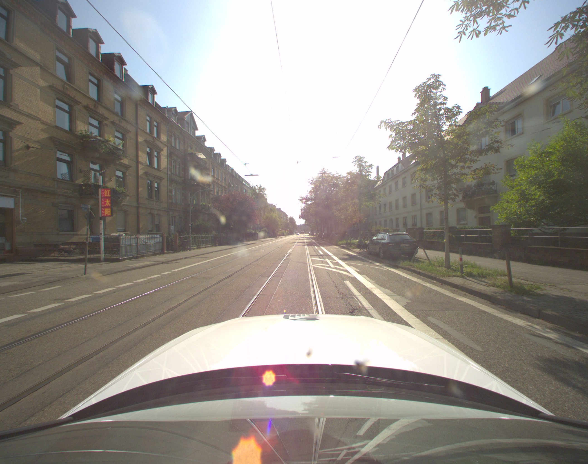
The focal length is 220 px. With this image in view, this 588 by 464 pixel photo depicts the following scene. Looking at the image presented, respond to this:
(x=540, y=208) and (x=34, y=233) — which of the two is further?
(x=34, y=233)

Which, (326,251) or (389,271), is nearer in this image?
(389,271)

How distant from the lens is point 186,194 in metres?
31.3

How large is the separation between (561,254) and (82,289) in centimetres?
1596

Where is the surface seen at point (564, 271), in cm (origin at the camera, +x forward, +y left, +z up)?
(701, -849, -130)

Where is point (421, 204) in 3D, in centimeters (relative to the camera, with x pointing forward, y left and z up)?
(2843, -1593, 341)

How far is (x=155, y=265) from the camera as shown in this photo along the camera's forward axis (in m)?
12.0

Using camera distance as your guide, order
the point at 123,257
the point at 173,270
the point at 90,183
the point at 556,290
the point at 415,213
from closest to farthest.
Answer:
the point at 556,290
the point at 173,270
the point at 123,257
the point at 90,183
the point at 415,213

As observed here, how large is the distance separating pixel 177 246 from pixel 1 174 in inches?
391

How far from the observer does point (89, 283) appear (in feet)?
25.3

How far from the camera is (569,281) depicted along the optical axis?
5794 mm

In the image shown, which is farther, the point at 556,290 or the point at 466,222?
the point at 466,222

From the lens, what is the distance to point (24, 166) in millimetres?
13158

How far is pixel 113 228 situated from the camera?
19.5 meters

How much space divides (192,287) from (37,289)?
532cm

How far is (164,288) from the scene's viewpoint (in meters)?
6.35

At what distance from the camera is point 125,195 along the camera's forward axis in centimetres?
2074

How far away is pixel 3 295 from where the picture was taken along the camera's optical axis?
6.49 metres

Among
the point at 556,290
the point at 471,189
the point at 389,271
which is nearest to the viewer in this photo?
the point at 556,290

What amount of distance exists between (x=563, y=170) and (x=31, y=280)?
70.9 ft

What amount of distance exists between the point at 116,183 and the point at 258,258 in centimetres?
1706

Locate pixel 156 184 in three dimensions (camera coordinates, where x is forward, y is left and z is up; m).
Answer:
(25.66, 16.48, 5.28)

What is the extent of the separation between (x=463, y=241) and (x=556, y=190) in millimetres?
6447
